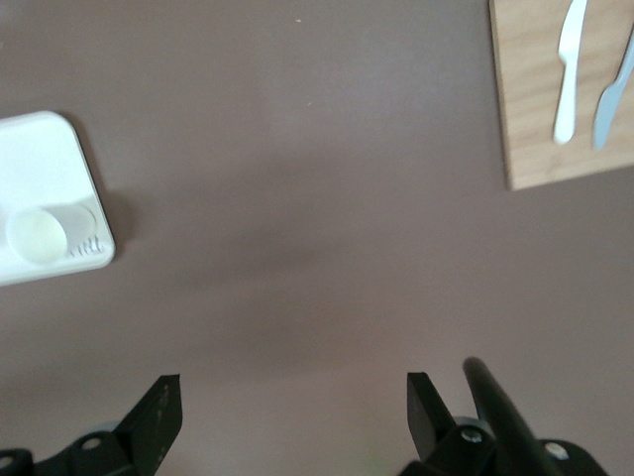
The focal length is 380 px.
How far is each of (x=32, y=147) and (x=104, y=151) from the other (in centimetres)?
9.9

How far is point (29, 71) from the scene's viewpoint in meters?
0.501

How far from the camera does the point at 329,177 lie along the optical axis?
1.730ft

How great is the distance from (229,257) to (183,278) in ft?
0.261

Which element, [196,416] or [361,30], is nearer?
[361,30]

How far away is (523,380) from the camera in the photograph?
23.91 inches

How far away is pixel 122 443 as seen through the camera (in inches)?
4.32

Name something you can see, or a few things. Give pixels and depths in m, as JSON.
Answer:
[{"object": "tray", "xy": [45, 159], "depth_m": 0.528}]

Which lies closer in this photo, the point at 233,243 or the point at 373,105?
the point at 373,105

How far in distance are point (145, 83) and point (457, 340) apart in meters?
0.578

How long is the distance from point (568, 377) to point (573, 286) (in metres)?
0.158

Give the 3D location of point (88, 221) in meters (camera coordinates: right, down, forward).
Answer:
(-0.332, -0.026, 0.547)

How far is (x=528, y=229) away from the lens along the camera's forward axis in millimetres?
538

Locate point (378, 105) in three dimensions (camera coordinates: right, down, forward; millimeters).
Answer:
(78, -174, 499)

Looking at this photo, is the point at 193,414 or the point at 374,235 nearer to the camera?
the point at 374,235

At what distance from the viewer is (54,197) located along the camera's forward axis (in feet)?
1.783

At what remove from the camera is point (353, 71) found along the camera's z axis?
19.20 inches

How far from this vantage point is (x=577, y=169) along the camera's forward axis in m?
0.501
